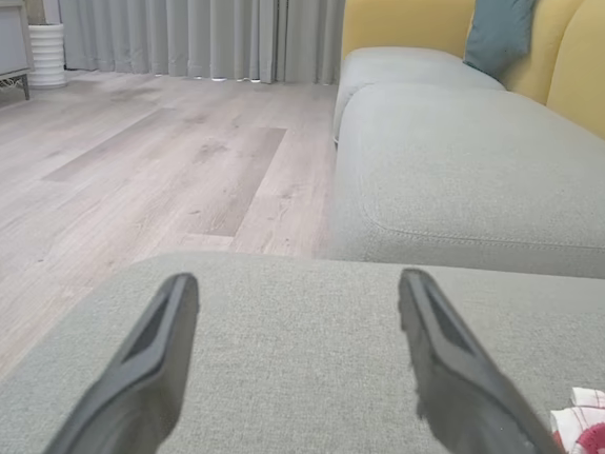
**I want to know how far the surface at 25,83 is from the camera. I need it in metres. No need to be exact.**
~2.9 m

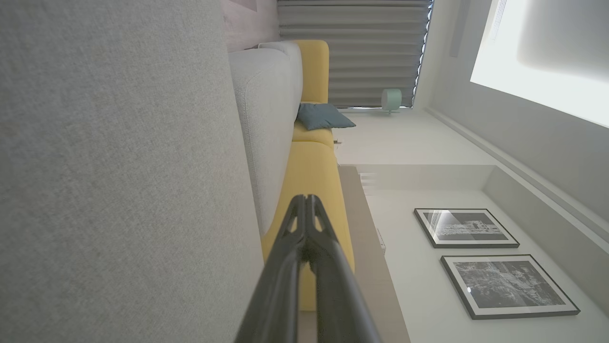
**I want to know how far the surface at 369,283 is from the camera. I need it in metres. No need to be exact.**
~1.1 m

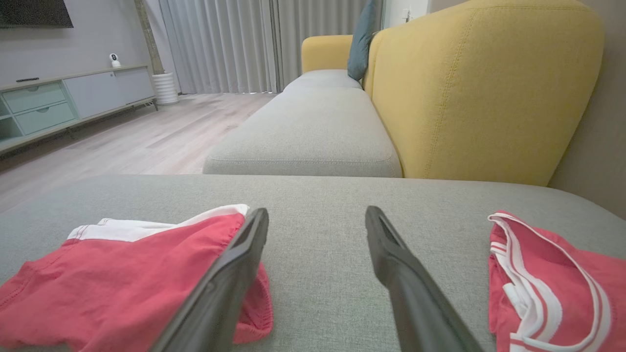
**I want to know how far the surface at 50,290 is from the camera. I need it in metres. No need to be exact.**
~0.2 m

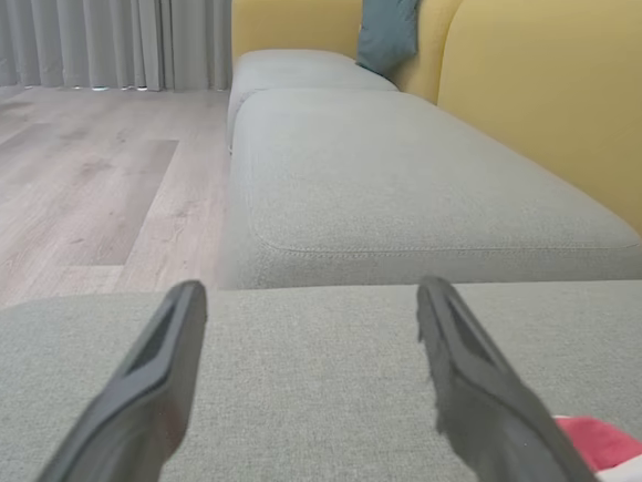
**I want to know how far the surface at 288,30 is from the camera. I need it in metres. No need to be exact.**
~2.7 m

